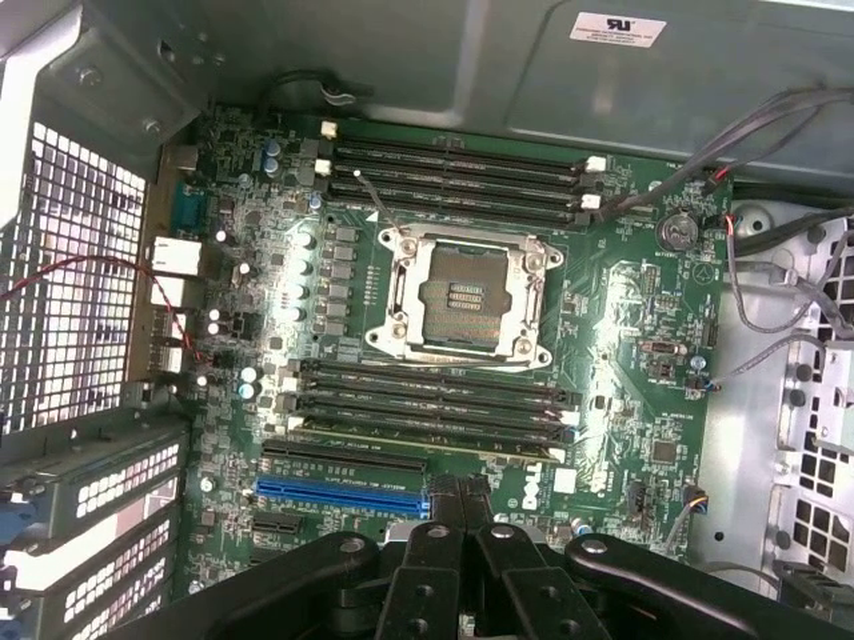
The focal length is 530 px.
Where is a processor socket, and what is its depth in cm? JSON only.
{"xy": [463, 306], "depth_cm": 28.9}
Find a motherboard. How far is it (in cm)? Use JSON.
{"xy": [422, 312], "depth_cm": 28.7}
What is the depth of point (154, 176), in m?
0.26
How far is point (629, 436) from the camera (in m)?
0.29
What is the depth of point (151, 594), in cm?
26.6
